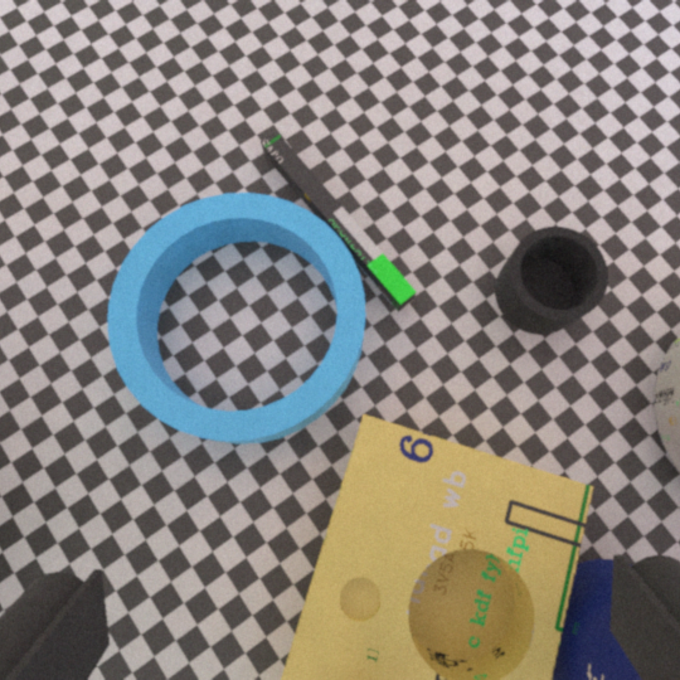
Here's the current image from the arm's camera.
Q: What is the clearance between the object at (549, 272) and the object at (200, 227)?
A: around 56 millimeters
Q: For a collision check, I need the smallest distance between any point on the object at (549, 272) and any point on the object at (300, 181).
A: around 35 millimeters
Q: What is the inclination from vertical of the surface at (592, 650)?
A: around 0 degrees
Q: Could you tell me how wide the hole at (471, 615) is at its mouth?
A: around 40 millimeters
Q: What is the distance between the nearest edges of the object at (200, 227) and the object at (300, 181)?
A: around 4 millimeters
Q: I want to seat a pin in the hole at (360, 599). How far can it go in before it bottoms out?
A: around 3 millimeters
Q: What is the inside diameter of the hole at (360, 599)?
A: around 13 millimeters
